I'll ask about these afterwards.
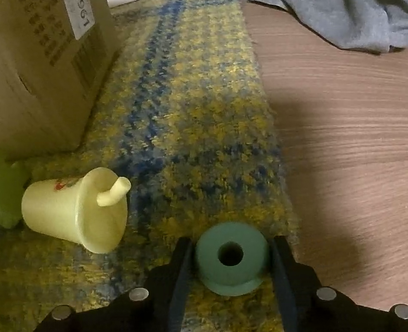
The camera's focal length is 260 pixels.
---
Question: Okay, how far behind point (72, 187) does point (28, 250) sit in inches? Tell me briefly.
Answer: It's 0.8 in farther away.

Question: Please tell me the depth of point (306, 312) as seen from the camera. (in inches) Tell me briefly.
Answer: That's 2.6 in.

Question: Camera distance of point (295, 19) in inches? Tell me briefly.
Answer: The depth is 10.6 in.

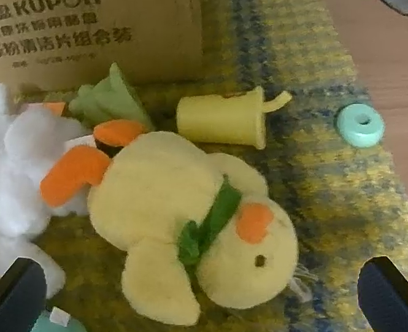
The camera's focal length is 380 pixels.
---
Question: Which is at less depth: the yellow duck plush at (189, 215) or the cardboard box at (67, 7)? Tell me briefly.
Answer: The yellow duck plush is in front.

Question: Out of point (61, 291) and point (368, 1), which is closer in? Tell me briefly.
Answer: That would be point (61, 291).

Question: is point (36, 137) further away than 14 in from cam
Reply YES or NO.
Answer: NO

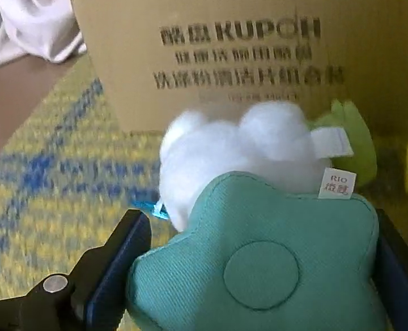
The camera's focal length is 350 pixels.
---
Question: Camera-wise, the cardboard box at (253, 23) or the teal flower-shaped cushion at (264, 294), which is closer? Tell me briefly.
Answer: Pretty sure it's the teal flower-shaped cushion.

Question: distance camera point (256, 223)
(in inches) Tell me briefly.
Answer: 3.7 in.

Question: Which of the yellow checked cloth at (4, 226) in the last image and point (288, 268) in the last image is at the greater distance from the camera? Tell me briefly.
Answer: It would be the yellow checked cloth at (4, 226) in the last image.

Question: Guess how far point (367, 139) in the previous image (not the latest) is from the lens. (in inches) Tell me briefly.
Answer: Around 9.6 in.

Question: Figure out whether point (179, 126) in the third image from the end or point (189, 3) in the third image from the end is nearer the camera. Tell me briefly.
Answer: Point (179, 126) in the third image from the end, I think.

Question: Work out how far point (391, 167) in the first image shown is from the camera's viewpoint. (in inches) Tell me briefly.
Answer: 5.7 in or so.

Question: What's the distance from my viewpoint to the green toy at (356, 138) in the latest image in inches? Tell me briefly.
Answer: 7.0 in from the camera.

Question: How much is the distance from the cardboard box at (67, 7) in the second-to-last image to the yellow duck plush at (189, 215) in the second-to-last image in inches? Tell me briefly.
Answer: About 6.5 in apart.

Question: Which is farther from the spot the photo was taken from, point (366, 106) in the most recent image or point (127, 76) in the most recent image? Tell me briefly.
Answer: Farther: point (127, 76) in the most recent image

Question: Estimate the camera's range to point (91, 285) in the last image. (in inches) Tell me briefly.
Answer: Close to 3.1 in.

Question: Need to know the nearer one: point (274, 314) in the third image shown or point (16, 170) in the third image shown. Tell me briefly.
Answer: It's point (274, 314) in the third image shown.

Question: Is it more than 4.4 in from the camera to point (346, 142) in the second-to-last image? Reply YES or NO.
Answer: YES

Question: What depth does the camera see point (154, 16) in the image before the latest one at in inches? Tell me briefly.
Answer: Close to 9.5 in.

